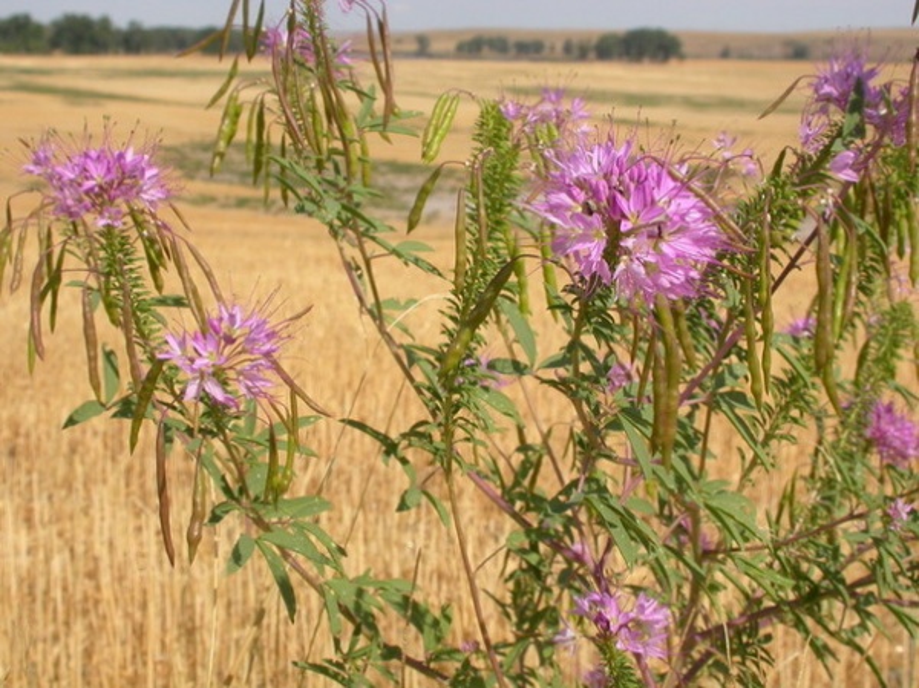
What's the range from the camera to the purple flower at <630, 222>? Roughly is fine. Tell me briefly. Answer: Roughly 48 centimetres.
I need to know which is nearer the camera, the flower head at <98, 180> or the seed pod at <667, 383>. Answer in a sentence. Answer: The seed pod is nearer.
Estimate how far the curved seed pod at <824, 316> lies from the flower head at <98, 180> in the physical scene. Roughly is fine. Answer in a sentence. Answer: It comes to 29 centimetres.
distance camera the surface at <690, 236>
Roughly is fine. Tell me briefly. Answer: About 49 centimetres from the camera.
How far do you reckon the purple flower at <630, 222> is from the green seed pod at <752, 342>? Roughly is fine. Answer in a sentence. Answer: They're about 5 centimetres apart.
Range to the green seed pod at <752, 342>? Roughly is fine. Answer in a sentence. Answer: The green seed pod at <752, 342> sits about 49 centimetres away.
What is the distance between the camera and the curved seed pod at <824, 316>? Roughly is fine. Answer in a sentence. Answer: The depth is 48 centimetres.
